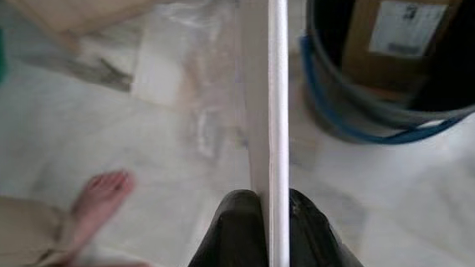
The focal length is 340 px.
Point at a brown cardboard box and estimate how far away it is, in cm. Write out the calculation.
Location: (403, 13)
Edge pixels: (352, 15), (441, 36)
Apparent span = √((441 - 352)² + (36 - 15)²) = 91 px
Physical span ≈ 14.3 cm
Depth = focal length · physical span / apparent span = 340 · 14.3 / 91 = 53.4 cm
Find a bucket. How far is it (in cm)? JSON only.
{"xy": [434, 115], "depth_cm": 39.8}
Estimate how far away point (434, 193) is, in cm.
66.5
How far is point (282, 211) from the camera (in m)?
0.066
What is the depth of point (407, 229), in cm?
66.0
